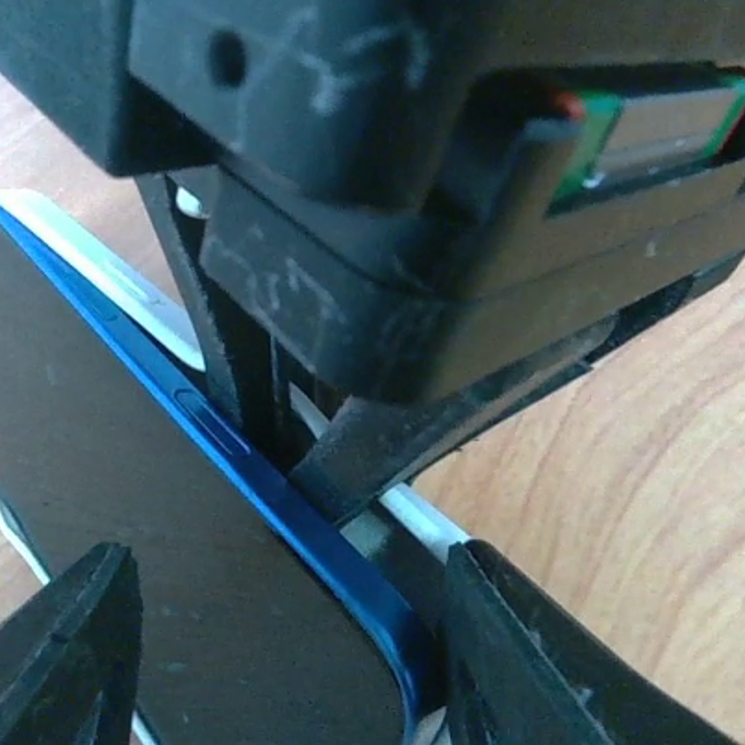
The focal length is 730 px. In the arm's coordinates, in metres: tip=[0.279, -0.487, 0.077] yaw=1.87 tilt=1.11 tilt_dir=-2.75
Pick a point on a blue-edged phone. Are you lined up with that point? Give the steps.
Blue-edged phone: at (282, 653)
Where the gripper would land if lowered straight down: (294, 596)
Gap right in the picture: about -0.003 m
Gap up in the picture: about -0.004 m
Picture right, in the arm's axes = (cos(yaw), sin(yaw)) = (cos(1.87), sin(1.87)) = (-0.295, 0.956)
Picture up, in the arm's axes = (-sin(yaw), cos(yaw)) = (-0.956, -0.295)
Move = gap right * picture right + gap up * picture up = -0.003 * (-0.295, 0.956) + (-0.004) * (-0.956, -0.295) = (0.005, -0.002) m
Goal = tip + move = (0.279, -0.487) + (0.005, -0.002) = (0.284, -0.489) m
Distance to move = sqrt(0.005^2 + (-0.002)^2) = 0.005 m
Lined up (within 0.02 m)? 0.005 < 0.02, so yes
